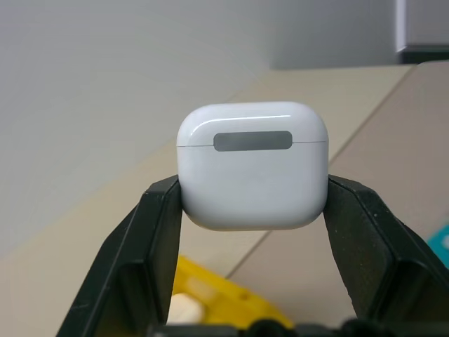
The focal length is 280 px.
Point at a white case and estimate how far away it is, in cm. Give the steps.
Pixel: (253, 158)
Opposite edges: (178, 168), (327, 164)
Size in the image = sqrt((327 - 178)**2 + (168 - 164)**2) = 149 px
Physical size ~ 4.8 cm
Distance from the camera = focal length * physical size / size in the image = 280 * 4.8 / 149 = 9.0 cm
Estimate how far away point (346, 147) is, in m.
0.418
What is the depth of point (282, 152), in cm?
8.7
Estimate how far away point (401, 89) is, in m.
0.498
